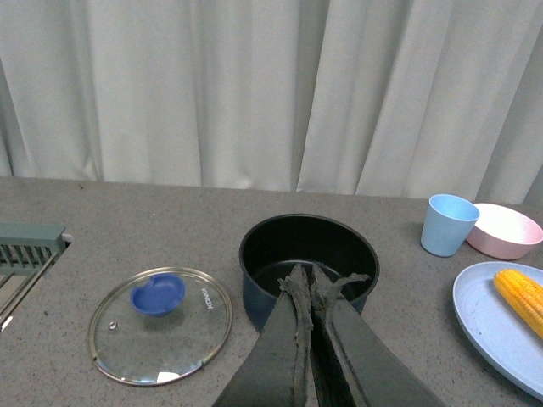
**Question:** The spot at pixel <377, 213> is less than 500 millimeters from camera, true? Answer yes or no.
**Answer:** No

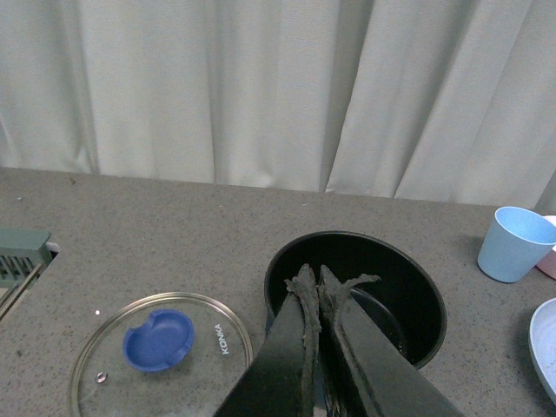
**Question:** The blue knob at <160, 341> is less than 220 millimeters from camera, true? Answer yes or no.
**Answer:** No

